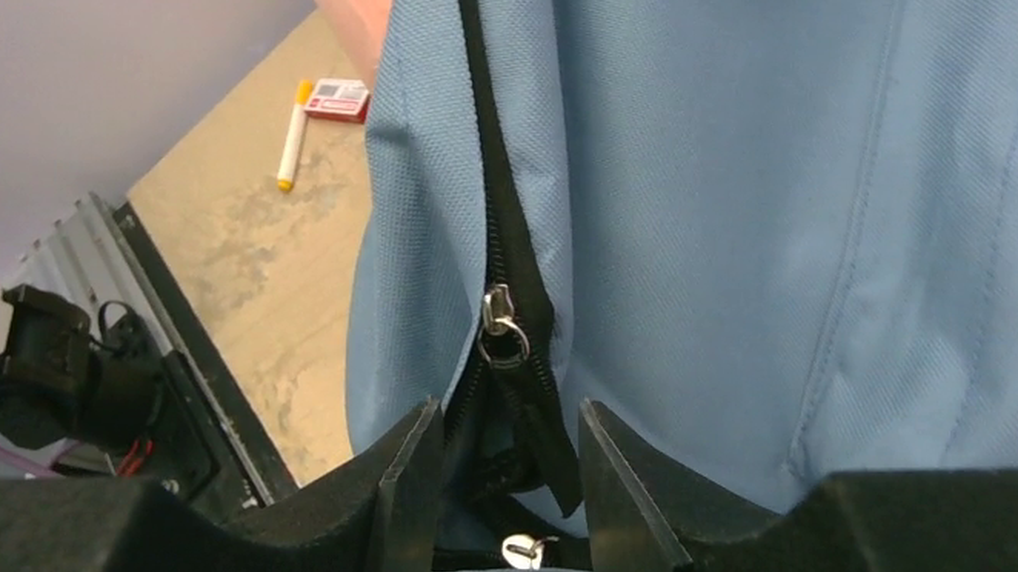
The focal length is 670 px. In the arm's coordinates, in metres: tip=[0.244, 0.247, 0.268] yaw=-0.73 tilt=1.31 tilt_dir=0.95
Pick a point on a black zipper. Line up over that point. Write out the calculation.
Black zipper: at (500, 196)
Going straight down, the gripper lands at: (510, 406)
Offset right in the picture: about 0.008 m
Offset up in the picture: about 0.038 m
Picture right, in the arm's axes = (cos(yaw), sin(yaw)) = (cos(-0.73), sin(-0.73)) = (0.745, -0.667)
Picture up, in the arm's axes = (-sin(yaw), cos(yaw)) = (0.667, 0.745)
Move = offset right * picture right + offset up * picture up = 0.008 * (0.745, -0.667) + 0.038 * (0.667, 0.745) = (0.031, 0.023) m
Target = tip + move = (0.244, 0.247) + (0.031, 0.023) = (0.275, 0.270) m
Length of the move = sqrt(0.031^2 + 0.023^2) = 0.039 m
Already lined up (within 0.02 m)? 0.039 >= 0.02, so no
